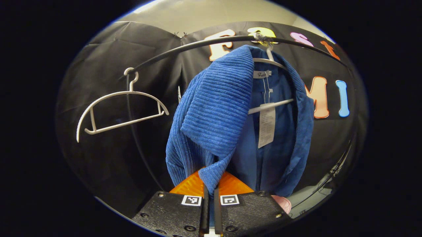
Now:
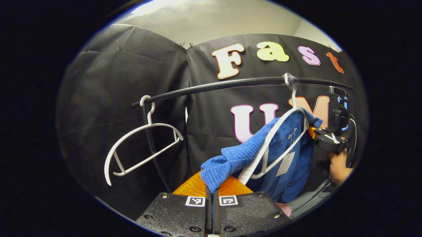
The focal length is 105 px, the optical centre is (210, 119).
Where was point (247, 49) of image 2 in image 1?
[238, 33]
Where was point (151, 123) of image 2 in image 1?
[132, 91]
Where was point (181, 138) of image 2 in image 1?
[166, 112]
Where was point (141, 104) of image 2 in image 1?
[125, 74]
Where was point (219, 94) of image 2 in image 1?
hidden
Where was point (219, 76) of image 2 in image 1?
[210, 58]
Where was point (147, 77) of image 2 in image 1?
[140, 60]
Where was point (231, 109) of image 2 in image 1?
hidden
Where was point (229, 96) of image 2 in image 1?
hidden
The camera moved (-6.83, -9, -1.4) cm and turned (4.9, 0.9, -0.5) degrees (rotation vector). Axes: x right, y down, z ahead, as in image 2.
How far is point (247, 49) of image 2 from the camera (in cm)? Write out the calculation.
Match in image 1: (238, 33)
Lens distortion: too large to triangulate
Estimated depth ≈ 59.0 cm
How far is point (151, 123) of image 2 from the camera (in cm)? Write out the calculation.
Match in image 1: (132, 91)
Lens distortion: too large to triangulate
Estimated depth ≈ 25.2 cm
